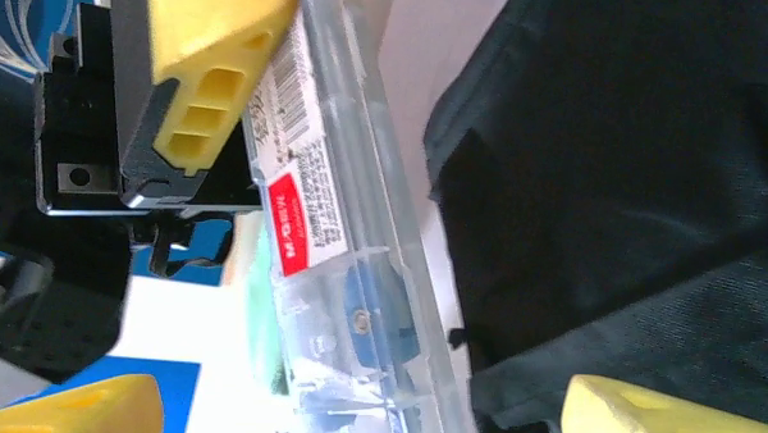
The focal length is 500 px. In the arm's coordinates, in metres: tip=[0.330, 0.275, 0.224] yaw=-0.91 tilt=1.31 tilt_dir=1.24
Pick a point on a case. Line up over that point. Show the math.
Case: pixel (346, 246)
Where the gripper would land: (403, 403)
Offset right in the picture ≈ 0.001 m
Offset up in the picture ≈ 0.029 m
Picture right, in the arm's axes = (cos(yaw), sin(yaw)) = (cos(-0.91), sin(-0.91)) = (0.614, -0.790)
Picture up, in the arm's axes = (-sin(yaw), cos(yaw)) = (0.790, 0.614)
Move = offset right * picture right + offset up * picture up = 0.001 * (0.614, -0.790) + 0.029 * (0.790, 0.614) = (0.024, 0.017) m
Target = tip + move = (0.330, 0.275) + (0.024, 0.017) = (0.354, 0.292) m
Length of the move = sqrt(0.024^2 + 0.017^2) = 0.029 m
Lined up before moving (within 0.02 m)? 0.029 >= 0.02, so no
